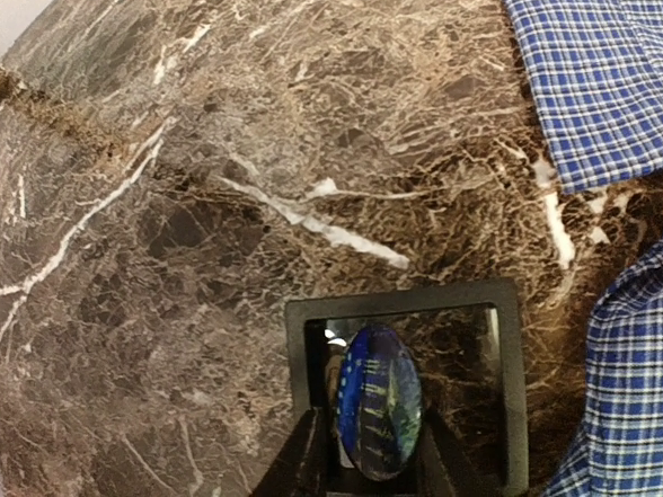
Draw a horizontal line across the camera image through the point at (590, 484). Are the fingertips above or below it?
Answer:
above
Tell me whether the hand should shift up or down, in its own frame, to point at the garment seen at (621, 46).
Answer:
up
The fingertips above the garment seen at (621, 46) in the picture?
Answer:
nope
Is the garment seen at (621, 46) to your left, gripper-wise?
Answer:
nope
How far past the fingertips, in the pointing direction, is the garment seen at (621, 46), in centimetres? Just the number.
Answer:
6.8
